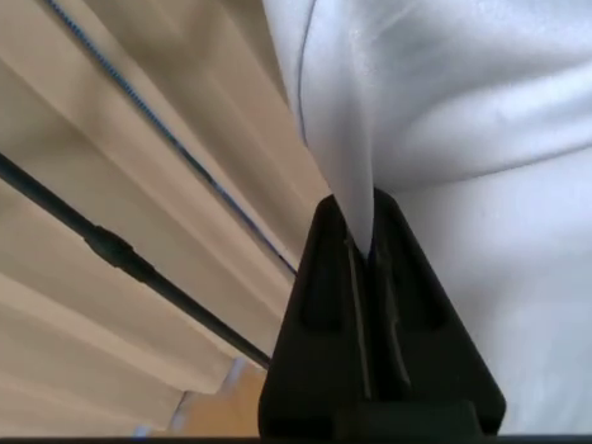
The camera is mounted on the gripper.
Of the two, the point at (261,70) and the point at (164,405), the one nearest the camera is the point at (261,70).
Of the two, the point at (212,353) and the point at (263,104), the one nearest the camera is the point at (263,104).
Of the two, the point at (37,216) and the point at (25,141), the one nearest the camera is the point at (25,141).
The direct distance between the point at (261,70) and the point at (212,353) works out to 0.856 m.
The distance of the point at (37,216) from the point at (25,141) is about 0.172 m.
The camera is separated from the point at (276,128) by 0.835 m.
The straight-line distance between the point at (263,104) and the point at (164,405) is 1.007 m.
